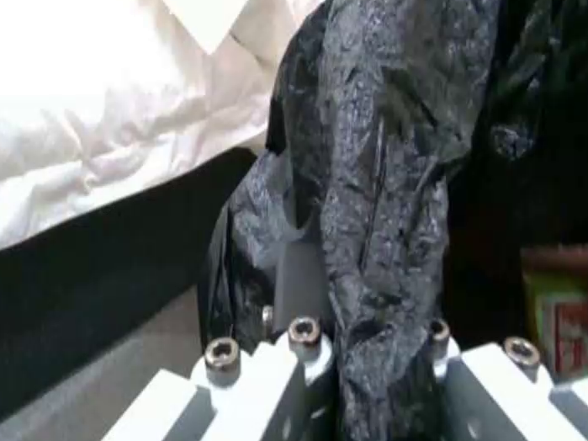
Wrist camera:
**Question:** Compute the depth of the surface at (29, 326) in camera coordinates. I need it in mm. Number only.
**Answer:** 353

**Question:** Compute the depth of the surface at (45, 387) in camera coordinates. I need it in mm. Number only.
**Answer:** 371

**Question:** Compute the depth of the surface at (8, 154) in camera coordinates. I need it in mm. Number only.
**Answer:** 296

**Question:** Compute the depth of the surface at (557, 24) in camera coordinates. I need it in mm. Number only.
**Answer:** 154

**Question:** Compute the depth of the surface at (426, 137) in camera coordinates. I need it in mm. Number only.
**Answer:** 104

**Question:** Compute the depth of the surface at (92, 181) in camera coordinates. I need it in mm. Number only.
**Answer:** 365

